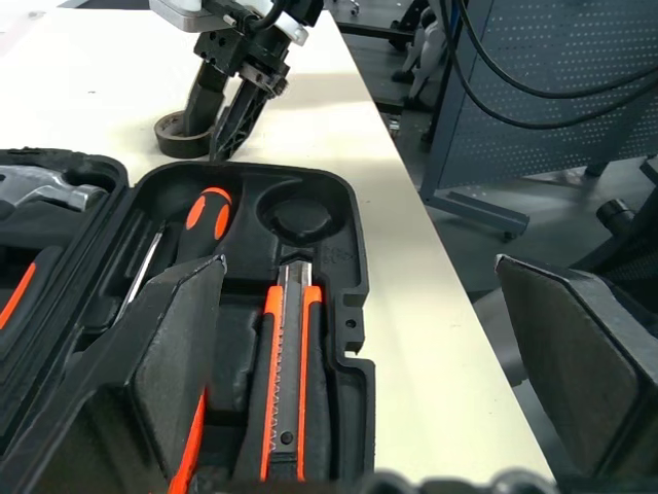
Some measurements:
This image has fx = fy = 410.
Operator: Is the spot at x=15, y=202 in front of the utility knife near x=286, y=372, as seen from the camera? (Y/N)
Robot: N.
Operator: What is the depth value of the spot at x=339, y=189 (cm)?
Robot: 26.2 cm.
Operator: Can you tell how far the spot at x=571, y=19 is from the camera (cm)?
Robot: 98.3 cm.
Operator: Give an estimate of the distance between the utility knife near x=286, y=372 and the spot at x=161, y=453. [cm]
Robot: 11.7 cm.
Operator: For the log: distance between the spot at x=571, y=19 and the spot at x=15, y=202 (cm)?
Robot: 121.0 cm.
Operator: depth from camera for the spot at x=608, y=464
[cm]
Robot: 6.4 cm.
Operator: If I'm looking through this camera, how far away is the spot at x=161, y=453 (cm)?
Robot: 6.5 cm.
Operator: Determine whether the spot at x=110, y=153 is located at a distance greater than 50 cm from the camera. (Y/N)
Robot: N.
